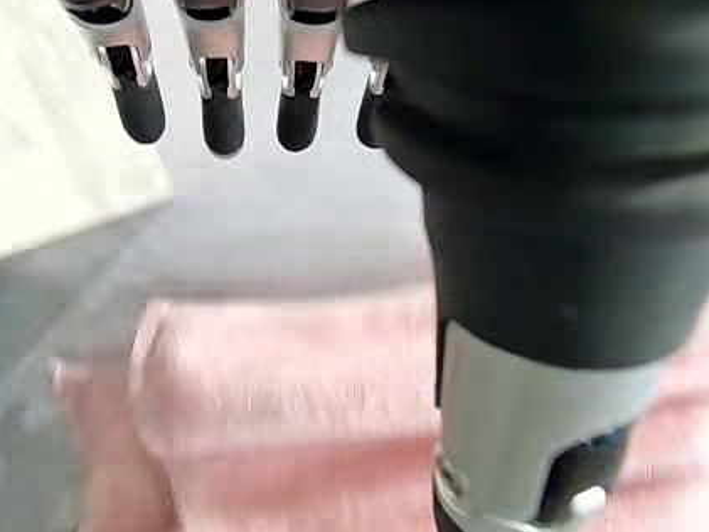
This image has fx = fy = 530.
Does the spot at (245, 179) lie beyond 0.6 meters of the camera?
(A) Yes (B) No
(B) No
Does the spot at (78, 512) lie beyond 0.2 meters of the camera?
(A) No (B) Yes
(B) Yes
Does the spot at (426, 162) lie beyond 0.05 meters of the camera?
(A) Yes (B) No
(A) Yes
Does the spot at (521, 138) lie beyond 0.1 meters of the camera?
(A) Yes (B) No
(B) No
Does the spot at (47, 527) lie beyond 0.66 meters of the camera?
(A) No (B) Yes
(A) No
